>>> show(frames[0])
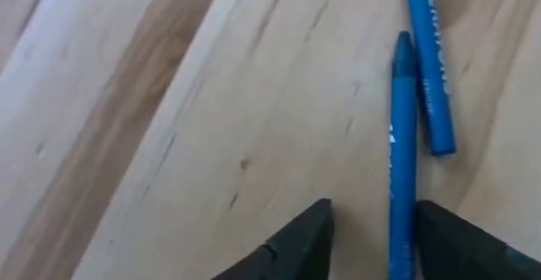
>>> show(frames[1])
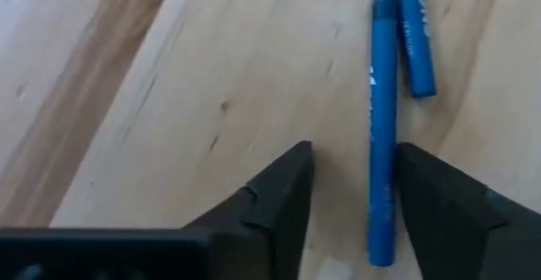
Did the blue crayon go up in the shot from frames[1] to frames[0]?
no

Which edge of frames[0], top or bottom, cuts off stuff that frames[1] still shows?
bottom

